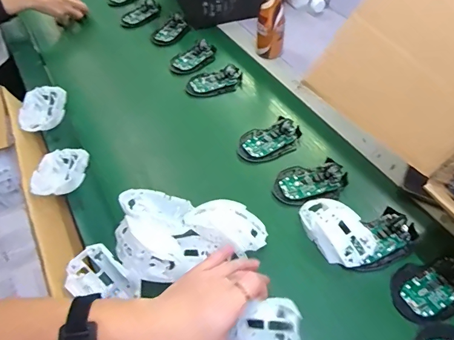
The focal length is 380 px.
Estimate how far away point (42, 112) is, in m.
0.685
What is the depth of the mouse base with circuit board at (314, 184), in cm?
59.1
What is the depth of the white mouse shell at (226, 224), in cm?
51.2
